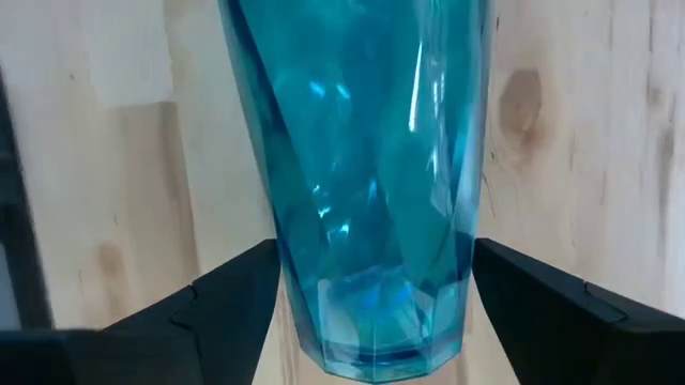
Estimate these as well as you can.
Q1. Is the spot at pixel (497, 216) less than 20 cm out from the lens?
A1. yes

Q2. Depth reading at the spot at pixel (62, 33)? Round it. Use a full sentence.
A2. In this image, the depth of the spot at pixel (62, 33) is roughly 17 cm.

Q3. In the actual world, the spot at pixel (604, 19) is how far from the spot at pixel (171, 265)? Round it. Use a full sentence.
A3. From the spot at pixel (604, 19) to the spot at pixel (171, 265) it is 22 cm.

